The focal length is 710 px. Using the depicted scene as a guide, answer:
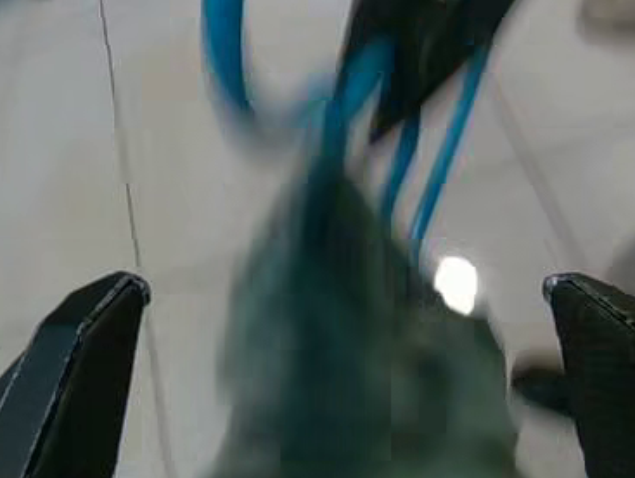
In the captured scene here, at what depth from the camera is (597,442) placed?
0.327ft

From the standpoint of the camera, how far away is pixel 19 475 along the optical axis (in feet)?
0.225

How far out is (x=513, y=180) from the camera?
922mm

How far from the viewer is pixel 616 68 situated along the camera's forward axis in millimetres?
966

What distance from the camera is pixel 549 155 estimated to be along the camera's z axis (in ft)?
3.051

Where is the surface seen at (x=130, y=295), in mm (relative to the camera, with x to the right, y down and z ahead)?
(-29, 9, 107)

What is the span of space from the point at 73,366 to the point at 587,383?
0.070m

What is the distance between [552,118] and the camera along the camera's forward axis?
946mm

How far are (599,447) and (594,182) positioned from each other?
0.877 metres

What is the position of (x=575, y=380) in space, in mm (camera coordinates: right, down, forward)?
(39, 21, 109)

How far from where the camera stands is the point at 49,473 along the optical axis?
0.238ft

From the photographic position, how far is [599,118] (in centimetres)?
94.2

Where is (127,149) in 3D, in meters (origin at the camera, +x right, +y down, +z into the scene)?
(-0.292, -0.138, 1.071)

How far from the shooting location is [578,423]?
0.353 ft
